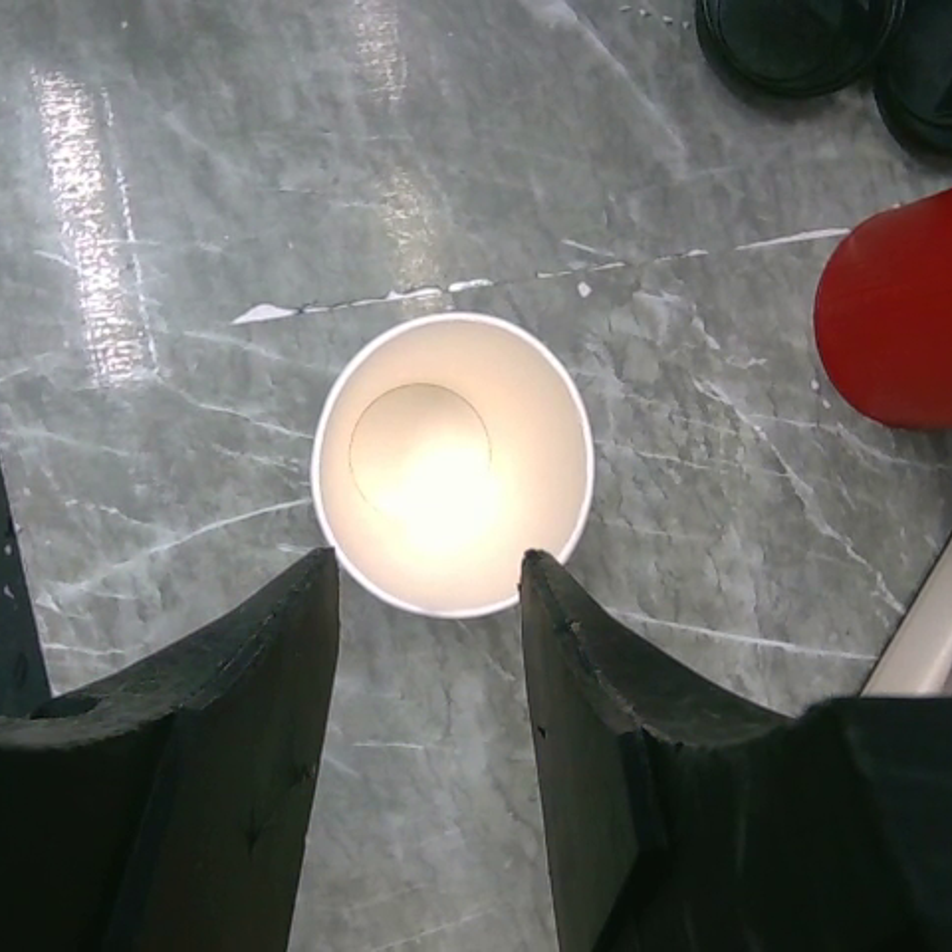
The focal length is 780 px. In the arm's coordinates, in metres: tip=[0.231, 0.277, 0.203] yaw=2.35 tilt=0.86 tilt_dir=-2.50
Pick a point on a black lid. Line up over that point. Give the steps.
Black lid: pixel (780, 48)
Going straight down, the gripper lands at: (381, 501)
Error right in the image: about 0.176 m
Error up in the image: about 0.199 m
Image right, in the arm's axes = (cos(yaw), sin(yaw)) = (cos(2.35), sin(2.35)) = (-0.703, 0.711)
Image up, in the arm's axes = (-sin(yaw), cos(yaw)) = (-0.711, -0.703)
Move = error right * image right + error up * image up = 0.176 * (-0.703, 0.711) + 0.199 * (-0.711, -0.703) = (-0.265, -0.015) m
New position = tip + move = (0.231, 0.277) + (-0.265, -0.015) = (-0.034, 0.262) m
Length of the move = sqrt((-0.265)^2 + (-0.015)^2) = 0.265 m
Lined up to begin with (within 0.02 m)? 0.265 >= 0.02, so no
